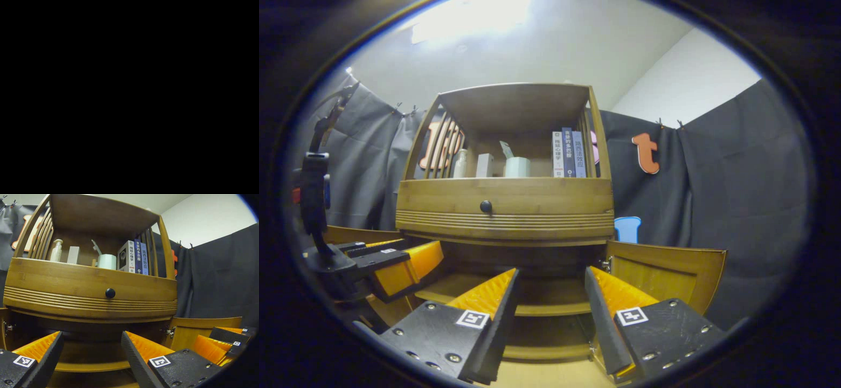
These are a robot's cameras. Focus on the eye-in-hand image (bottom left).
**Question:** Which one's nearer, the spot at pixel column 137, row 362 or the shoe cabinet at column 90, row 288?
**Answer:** the spot at pixel column 137, row 362

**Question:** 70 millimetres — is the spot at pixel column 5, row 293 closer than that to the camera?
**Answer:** no

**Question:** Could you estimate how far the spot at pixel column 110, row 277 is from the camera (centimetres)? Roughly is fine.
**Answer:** 29 centimetres

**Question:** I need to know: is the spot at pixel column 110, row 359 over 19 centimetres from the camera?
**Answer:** yes

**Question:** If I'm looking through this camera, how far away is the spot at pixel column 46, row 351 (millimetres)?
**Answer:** 74 millimetres

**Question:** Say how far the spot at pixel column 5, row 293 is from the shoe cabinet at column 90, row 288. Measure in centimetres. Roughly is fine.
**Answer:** 22 centimetres

